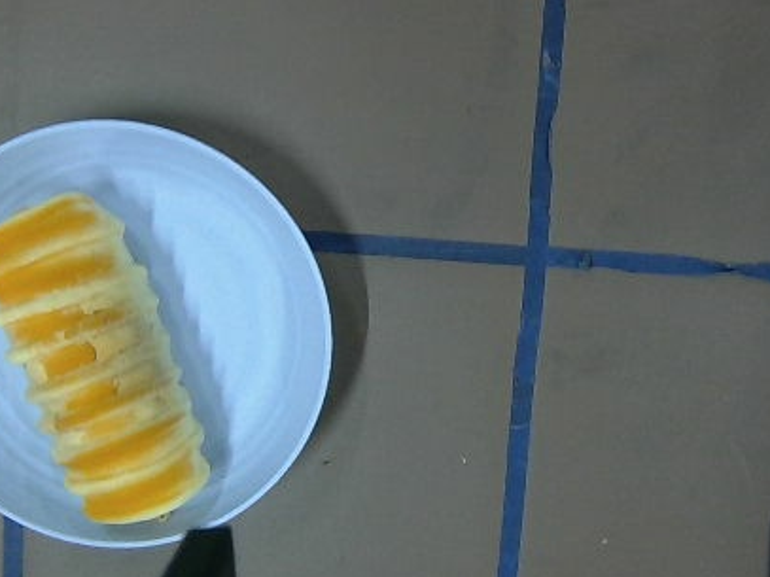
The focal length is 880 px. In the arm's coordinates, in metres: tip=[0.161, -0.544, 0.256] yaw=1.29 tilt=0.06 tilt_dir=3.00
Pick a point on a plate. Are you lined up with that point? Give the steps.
Plate: at (235, 279)
Going straight down, the gripper lands at: (463, 317)
Offset right in the image: about -0.108 m
Offset up in the image: about 0.022 m
Image right, in the arm's axes = (cos(yaw), sin(yaw)) = (cos(1.29), sin(1.29)) = (0.277, 0.961)
Image up, in the arm's axes = (-sin(yaw), cos(yaw)) = (-0.961, 0.277)
Move = offset right * image right + offset up * image up = -0.108 * (0.277, 0.961) + 0.022 * (-0.961, 0.277) = (-0.051, -0.098) m
Goal = tip + move = (0.161, -0.544) + (-0.051, -0.098) = (0.110, -0.642) m
Distance to move = sqrt((-0.051)^2 + (-0.098)^2) = 0.110 m
Lined up (within 0.02 m)? 0.110 >= 0.02, so no
